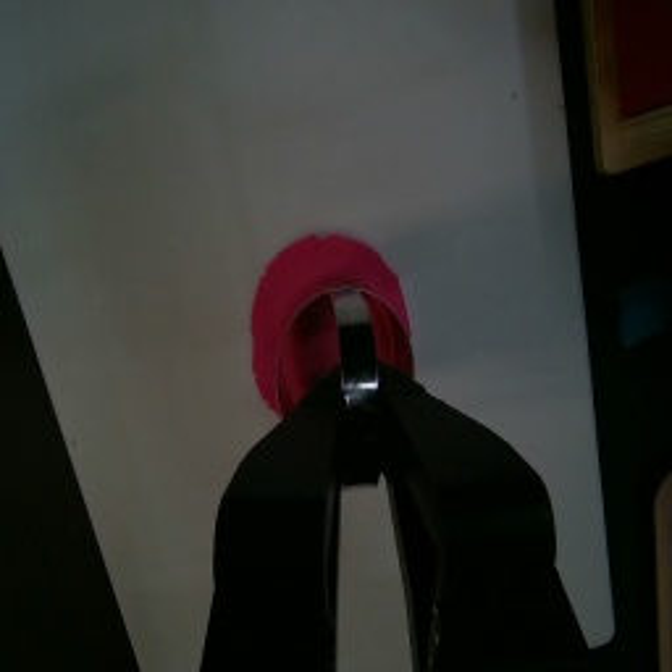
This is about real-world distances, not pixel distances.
Length of the straight line joining point (56, 66) and point (35, 620)? Tell me briefly. approx 22.5 centimeters
Length of the straight line joining point (17, 30) and point (612, 510)? Tell me briefly. approx 36.0 centimeters
Length of the straight line joining point (429, 263) and point (237, 116)? Tell me briefly. approx 10.9 centimeters
Does the camera see point (237, 116) from a shorter distance than point (35, 620)? Yes or no? yes
depth from camera for point (408, 35)
Tell me briefly. About 19.4 centimeters.
